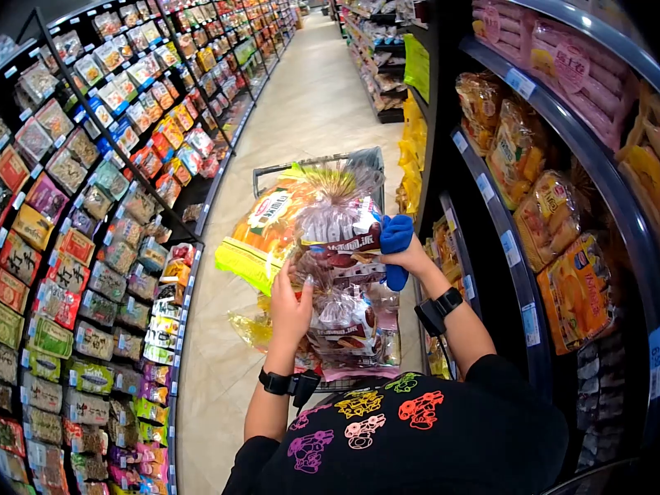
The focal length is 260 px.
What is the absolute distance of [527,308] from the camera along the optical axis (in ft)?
1.225

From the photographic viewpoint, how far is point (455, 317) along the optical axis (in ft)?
1.301

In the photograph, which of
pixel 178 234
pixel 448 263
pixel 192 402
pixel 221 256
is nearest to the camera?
pixel 221 256

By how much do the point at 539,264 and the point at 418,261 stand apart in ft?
0.834

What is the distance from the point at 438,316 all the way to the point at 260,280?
353 millimetres

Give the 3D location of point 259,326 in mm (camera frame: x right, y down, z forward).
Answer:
(-158, 180, 542)

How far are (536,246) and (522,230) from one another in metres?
0.055

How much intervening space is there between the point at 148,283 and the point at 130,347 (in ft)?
1.589

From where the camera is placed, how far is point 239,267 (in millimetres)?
549

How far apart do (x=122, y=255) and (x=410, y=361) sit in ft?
5.844

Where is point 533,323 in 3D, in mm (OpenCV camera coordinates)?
(390, 144, 352)

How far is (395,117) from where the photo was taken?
2.366 metres

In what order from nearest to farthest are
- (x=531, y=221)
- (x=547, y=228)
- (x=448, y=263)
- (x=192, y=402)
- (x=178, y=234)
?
1. (x=547, y=228)
2. (x=531, y=221)
3. (x=448, y=263)
4. (x=192, y=402)
5. (x=178, y=234)

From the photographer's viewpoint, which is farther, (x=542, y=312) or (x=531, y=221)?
(x=531, y=221)

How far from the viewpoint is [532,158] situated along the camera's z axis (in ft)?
1.168

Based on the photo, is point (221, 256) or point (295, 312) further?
point (221, 256)

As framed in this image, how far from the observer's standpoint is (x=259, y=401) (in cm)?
35.5

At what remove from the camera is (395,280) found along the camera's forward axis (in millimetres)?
477

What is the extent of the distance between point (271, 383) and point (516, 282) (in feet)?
1.687

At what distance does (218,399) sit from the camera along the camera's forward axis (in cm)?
131.9

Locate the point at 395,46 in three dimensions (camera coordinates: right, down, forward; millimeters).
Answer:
(636, -1845, 1746)

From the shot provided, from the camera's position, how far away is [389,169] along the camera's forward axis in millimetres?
2197
